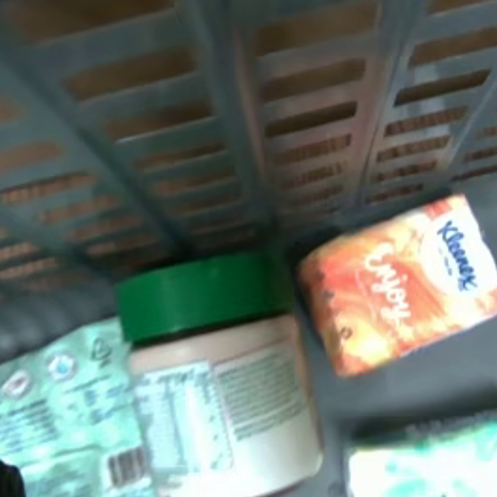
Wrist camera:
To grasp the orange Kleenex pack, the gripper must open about 53 millimetres.
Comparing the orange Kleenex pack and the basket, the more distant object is the orange Kleenex pack.
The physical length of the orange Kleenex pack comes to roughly 78 millimetres.
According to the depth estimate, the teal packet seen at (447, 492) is 241 millimetres from the camera.
